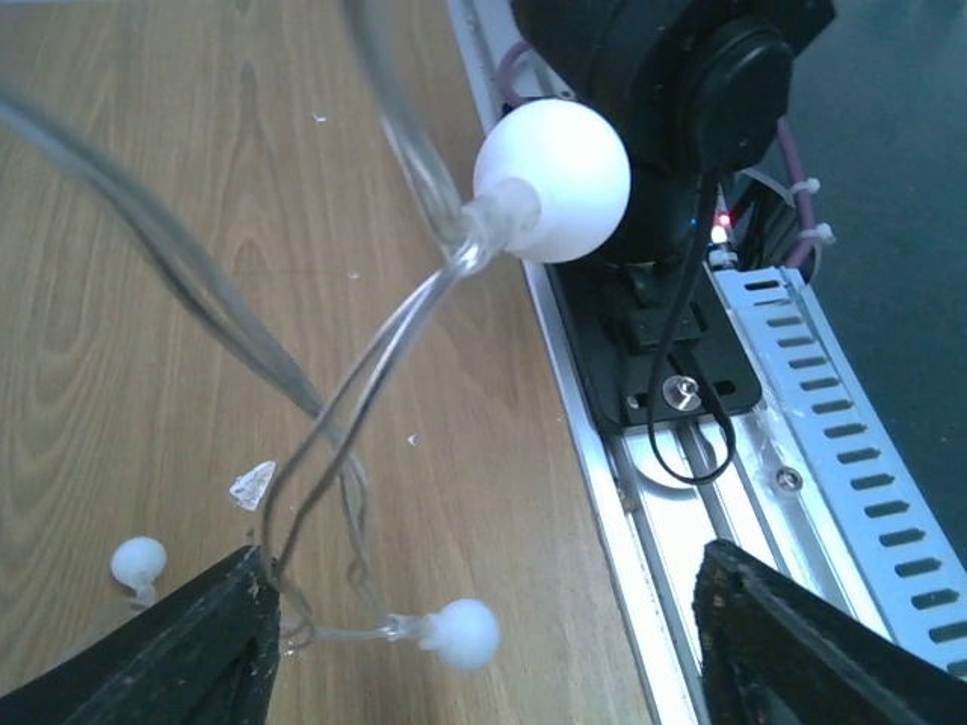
To move the white ball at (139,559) farther from the middle of the picture, which way would it have to go, left or right? -> Left.
If the image were spun half a turn in its own plane, would the white bulb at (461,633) lie to the right or left of the white ball? -> Left.
